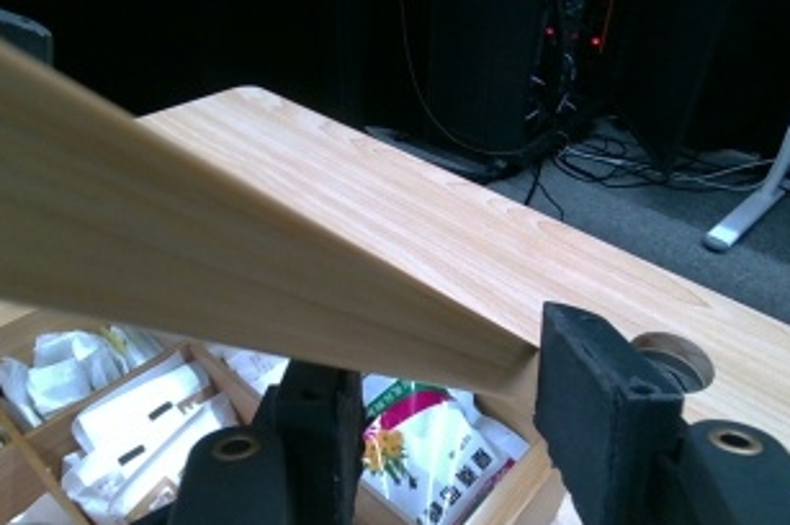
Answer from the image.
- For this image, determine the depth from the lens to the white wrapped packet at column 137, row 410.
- roughly 21.8 cm
